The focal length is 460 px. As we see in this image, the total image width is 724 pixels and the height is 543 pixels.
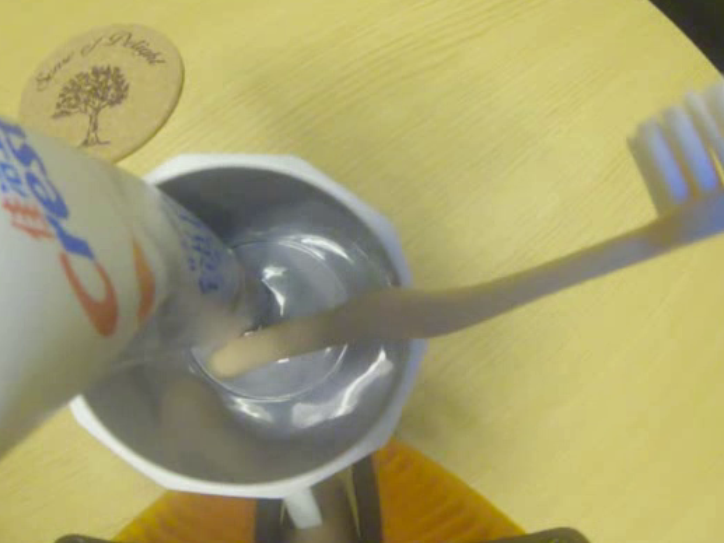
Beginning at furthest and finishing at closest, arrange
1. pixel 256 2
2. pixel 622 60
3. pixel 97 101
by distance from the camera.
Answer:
pixel 622 60
pixel 256 2
pixel 97 101

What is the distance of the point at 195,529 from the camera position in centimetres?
8.0

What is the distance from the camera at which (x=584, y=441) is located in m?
0.195

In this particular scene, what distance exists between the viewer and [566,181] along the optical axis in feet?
0.697

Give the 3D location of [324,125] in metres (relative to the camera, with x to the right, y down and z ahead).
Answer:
(-0.017, -0.077, 0.199)

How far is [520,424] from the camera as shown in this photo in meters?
0.192

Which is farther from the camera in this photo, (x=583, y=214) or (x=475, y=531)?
(x=583, y=214)

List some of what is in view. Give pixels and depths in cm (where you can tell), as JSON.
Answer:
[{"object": "light wooden desk", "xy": [397, 14], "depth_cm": 21.3}, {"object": "round wooden coaster", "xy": [102, 88], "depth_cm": 18.4}, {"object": "white cup", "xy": [200, 462]}, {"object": "toothbrush", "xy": [541, 280]}]

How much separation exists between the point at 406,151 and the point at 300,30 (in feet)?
0.316

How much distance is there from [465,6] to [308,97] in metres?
0.126

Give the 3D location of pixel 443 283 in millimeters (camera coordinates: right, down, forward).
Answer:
(36, 6, 198)

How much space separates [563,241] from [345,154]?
0.117 meters

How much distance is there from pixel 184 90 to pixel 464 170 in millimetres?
144

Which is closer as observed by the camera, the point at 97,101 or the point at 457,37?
the point at 97,101

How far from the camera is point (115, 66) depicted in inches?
7.33

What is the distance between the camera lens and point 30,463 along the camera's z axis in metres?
0.160

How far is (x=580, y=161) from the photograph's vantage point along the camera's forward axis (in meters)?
0.215

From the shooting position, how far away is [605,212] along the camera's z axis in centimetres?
21.3
